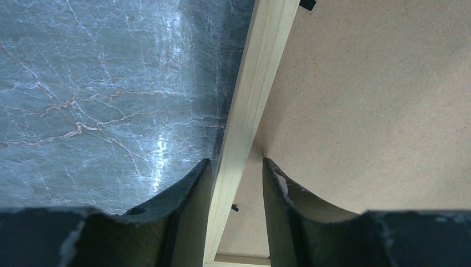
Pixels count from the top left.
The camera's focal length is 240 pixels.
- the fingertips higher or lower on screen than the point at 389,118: lower
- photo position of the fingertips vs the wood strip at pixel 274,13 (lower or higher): lower
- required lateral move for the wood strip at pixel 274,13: right
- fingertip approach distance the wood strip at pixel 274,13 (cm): 1.8
